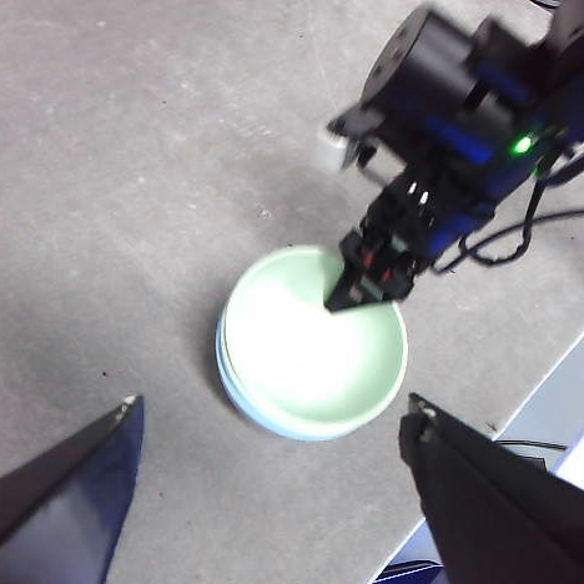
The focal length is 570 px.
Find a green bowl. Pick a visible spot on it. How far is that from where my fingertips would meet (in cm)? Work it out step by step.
Where the fingertips would meet: pixel (274, 414), depth ≈ 13.3 cm
Green bowl: pixel (317, 373), depth ≈ 44.1 cm
Ahead = object depth − fingertip depth = 44.1 − 13.3 = 30.8 cm
Right of the fingertips ≈ 3.3 cm
Down from the fingertips ≈ 3.1 cm
Total distance = √(ahead² + right² + down²) = √(30.8² + 3.3² + 3.1²) = 31.1 cm
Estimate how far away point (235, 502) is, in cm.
42.7
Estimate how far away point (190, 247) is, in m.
0.549
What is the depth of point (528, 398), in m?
0.509
